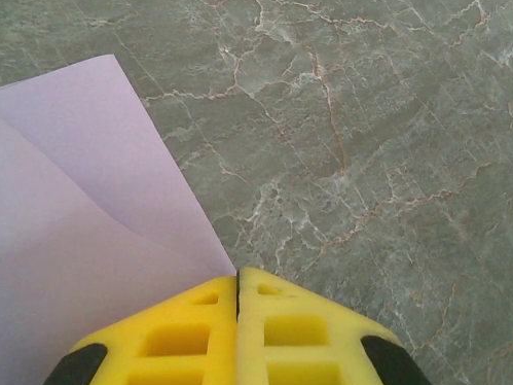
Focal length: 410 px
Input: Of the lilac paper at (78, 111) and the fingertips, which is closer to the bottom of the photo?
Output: The fingertips are nearer the bottom of the photo than the lilac paper at (78, 111).
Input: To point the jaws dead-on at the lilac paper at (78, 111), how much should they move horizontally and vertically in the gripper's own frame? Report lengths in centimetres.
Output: Move the gripper 3.9 cm to the left and 3.8 cm up.
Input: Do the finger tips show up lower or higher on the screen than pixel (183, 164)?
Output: In the picture, the finger tips appear lower than pixel (183, 164).
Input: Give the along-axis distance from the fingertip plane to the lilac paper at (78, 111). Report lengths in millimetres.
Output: Approximately 18 mm.
